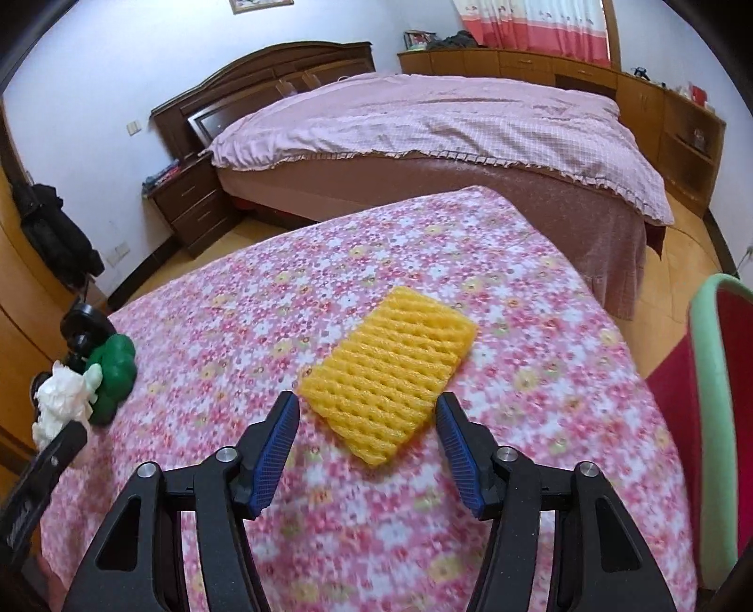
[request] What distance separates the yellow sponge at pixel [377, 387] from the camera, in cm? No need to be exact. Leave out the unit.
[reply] 12
